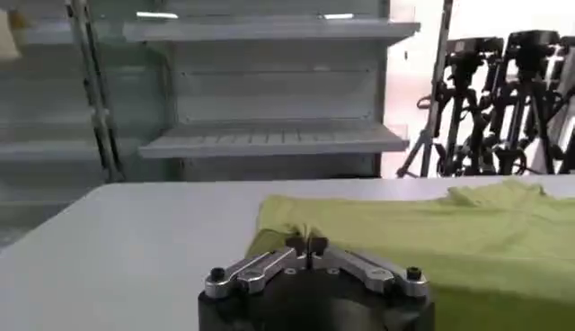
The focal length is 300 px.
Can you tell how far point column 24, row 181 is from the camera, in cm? 134.2
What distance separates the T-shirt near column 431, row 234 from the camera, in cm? 35.5
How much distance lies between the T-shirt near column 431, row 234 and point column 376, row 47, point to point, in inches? 42.5
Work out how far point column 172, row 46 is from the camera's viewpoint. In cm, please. 121.3
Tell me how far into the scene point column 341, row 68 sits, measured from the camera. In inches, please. 49.6
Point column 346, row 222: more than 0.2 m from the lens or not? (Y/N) Y.
